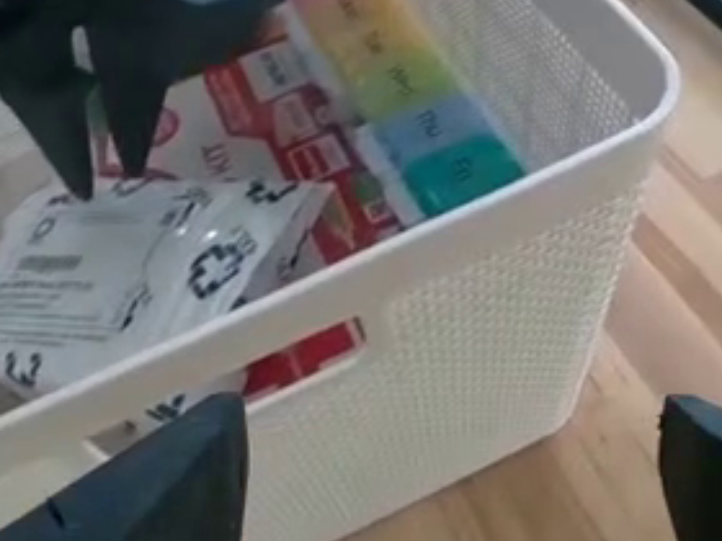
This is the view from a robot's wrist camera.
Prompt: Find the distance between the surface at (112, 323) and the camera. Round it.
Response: 35 cm

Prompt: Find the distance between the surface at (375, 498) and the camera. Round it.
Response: 36 cm

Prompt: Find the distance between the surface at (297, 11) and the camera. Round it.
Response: 44 cm

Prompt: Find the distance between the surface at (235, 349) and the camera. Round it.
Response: 21 cm

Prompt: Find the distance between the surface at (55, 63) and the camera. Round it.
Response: 31 cm

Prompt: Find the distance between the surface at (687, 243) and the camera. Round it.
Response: 44 cm

